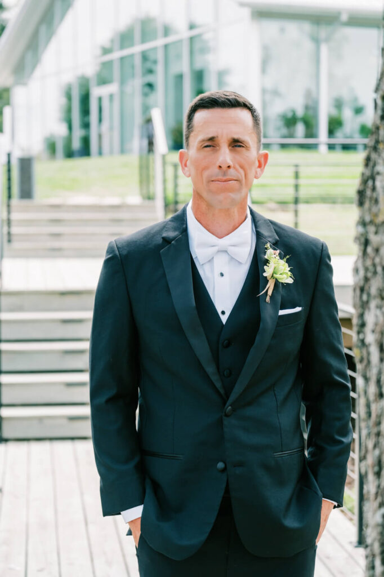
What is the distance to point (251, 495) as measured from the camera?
6.62ft

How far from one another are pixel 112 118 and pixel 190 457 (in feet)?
56.8

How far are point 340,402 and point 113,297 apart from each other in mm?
684

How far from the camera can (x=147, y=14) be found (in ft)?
59.3

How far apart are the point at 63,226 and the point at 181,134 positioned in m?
7.78

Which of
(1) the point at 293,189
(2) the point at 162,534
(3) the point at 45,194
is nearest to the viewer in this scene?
(2) the point at 162,534

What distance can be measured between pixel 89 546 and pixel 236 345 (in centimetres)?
238

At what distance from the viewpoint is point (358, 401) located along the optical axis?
4.71 feet

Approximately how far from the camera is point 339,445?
2.14m

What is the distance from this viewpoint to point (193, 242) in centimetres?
215

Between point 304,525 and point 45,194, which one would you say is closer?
point 304,525

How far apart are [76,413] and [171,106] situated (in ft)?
41.6

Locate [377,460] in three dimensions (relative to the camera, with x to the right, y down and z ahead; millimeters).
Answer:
(305, 282, 1304)

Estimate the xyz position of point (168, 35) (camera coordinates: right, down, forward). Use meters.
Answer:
(-0.52, -5.65, 17.72)

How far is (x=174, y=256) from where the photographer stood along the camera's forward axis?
6.91ft

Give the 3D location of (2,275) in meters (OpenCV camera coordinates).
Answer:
(-1.87, -0.12, 7.81)

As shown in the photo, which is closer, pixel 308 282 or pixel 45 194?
pixel 308 282

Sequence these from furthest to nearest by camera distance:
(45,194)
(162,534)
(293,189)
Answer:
(45,194) → (293,189) → (162,534)

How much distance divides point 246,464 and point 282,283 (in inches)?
18.8

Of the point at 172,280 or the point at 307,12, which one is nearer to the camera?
the point at 172,280

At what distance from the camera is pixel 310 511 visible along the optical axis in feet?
6.81

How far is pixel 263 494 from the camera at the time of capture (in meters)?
2.02

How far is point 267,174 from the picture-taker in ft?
45.8
